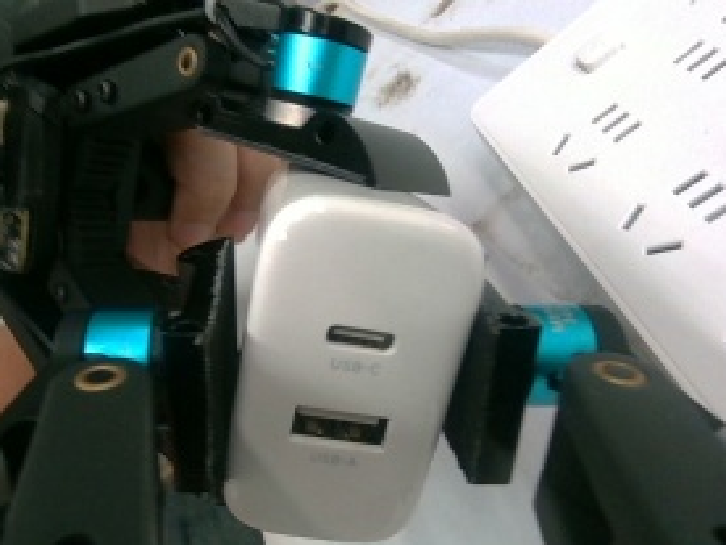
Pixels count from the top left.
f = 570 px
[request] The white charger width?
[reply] 3.3 cm
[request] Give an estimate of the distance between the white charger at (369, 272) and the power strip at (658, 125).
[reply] They're about 12.5 cm apart.
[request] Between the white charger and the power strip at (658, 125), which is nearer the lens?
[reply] The white charger, it seems.
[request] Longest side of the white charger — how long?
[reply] I'd put the white charger at 5.7 cm.
